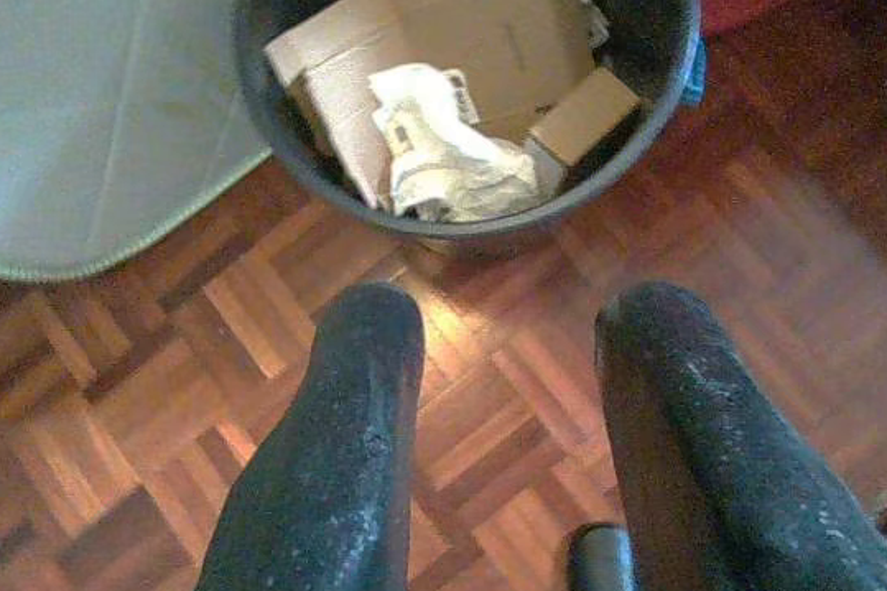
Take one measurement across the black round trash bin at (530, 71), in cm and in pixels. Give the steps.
Real size ≈ 29.4 cm
Endpoints: (241, 71), (688, 71)
Apparent size = 688 - 241 = 447 px
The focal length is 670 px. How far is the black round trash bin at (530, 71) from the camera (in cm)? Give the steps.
Distance = focal length * real size / apparent size = 670 * 29.4 / 447 = 44.1 cm
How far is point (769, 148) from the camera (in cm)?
66.9
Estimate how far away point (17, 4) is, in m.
0.402
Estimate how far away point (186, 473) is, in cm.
68.0
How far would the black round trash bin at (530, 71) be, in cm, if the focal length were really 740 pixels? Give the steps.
Distance = focal length * real size / apparent size = 740 * 29.4 / 447 = 48.7 cm
